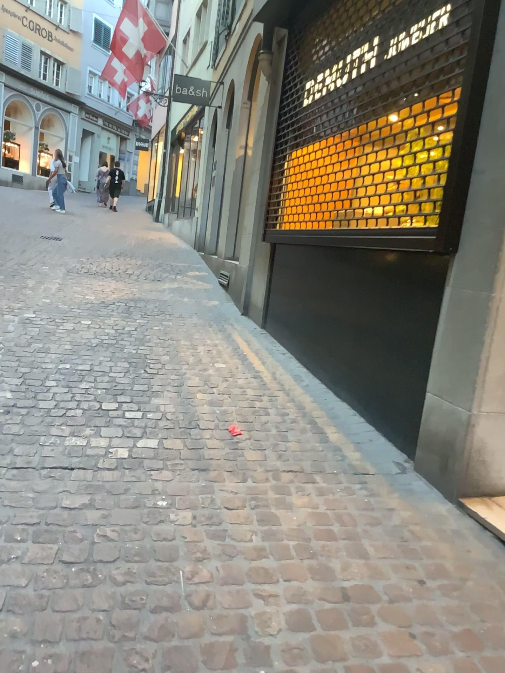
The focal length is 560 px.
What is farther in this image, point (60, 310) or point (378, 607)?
point (60, 310)

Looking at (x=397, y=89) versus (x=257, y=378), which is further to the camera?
(x=257, y=378)

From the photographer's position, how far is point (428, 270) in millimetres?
2758

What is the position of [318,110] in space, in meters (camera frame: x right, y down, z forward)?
(0.49, -1.61, 4.12)

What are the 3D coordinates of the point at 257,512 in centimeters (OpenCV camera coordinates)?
(2, 71, 218)

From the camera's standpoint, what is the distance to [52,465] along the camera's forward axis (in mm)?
2334

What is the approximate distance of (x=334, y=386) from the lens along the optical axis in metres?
3.65

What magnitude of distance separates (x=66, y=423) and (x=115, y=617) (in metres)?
1.35

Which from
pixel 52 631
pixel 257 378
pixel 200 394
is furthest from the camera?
pixel 257 378

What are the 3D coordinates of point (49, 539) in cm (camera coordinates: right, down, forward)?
(-67, 69, 185)

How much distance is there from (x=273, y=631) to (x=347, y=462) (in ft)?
3.99

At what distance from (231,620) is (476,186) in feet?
6.39

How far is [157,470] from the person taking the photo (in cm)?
240

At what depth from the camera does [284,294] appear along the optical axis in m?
4.76

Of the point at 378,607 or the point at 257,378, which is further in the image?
the point at 257,378

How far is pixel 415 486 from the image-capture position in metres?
2.55

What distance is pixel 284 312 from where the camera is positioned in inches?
186

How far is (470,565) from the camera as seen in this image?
2004 millimetres

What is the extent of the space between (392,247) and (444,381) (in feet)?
2.80

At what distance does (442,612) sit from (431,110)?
85.9 inches

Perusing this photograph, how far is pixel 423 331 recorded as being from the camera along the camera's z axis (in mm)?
2762

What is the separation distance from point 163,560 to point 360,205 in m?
2.32

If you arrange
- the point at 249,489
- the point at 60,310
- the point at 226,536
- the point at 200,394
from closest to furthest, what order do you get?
the point at 226,536, the point at 249,489, the point at 200,394, the point at 60,310
